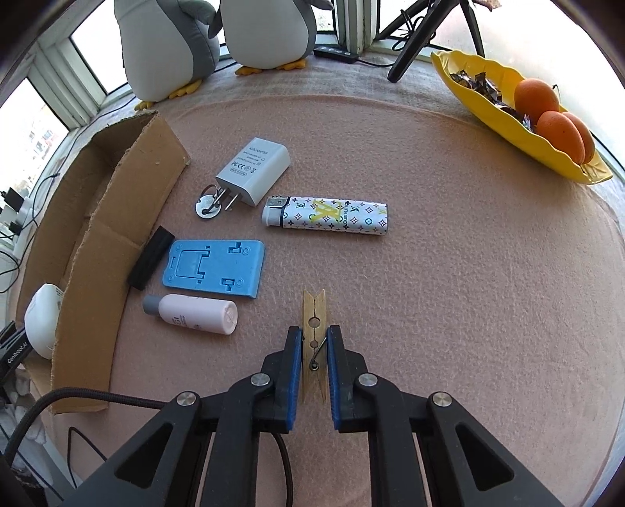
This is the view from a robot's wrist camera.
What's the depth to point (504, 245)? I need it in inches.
5.6 inches.
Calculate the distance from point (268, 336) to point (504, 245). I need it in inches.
7.2 inches.
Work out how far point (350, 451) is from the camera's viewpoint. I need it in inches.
4.5 inches.
